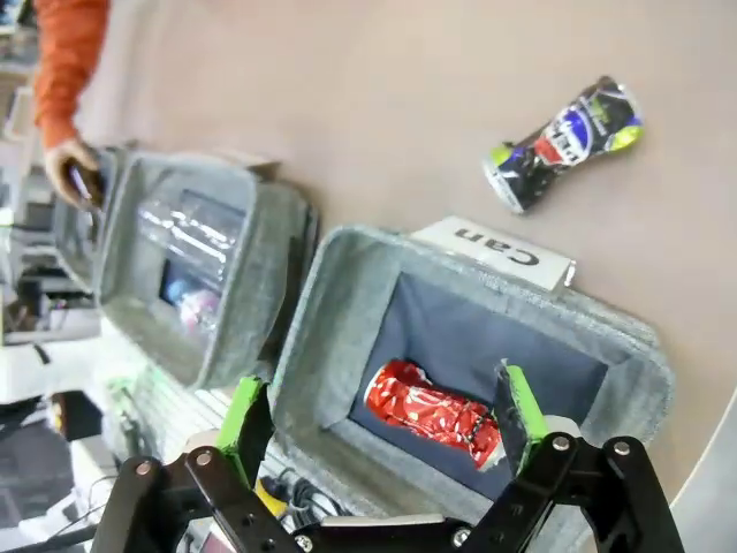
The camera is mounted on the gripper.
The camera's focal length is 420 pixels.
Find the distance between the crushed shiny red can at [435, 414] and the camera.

Depth: 33.1 centimetres.

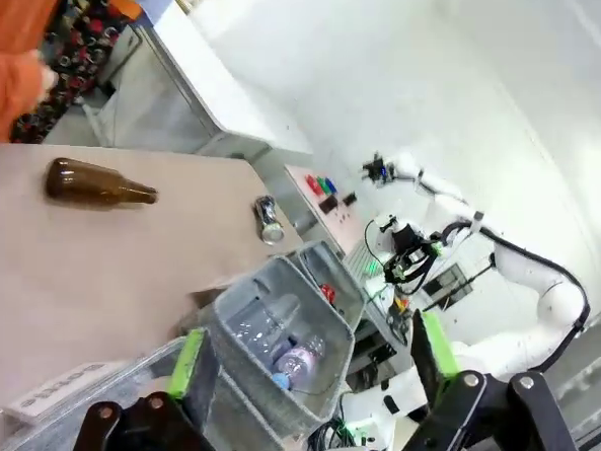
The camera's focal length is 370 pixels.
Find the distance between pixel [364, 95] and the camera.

Depth: 330.3 centimetres.

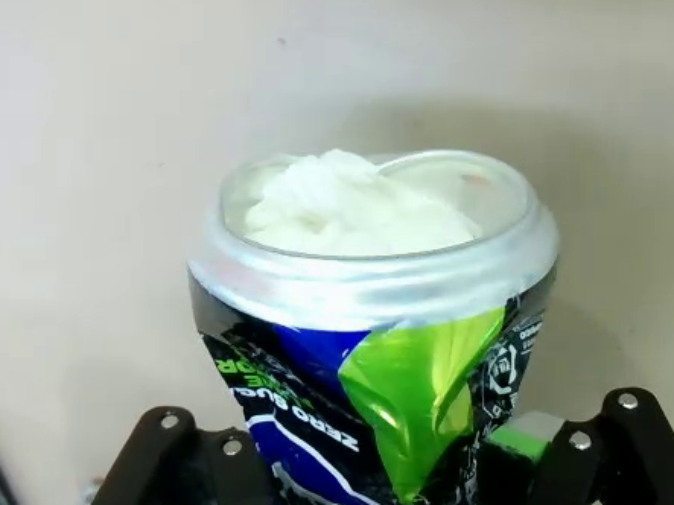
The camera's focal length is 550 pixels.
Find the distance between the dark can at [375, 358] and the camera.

Depth: 9.7 centimetres.

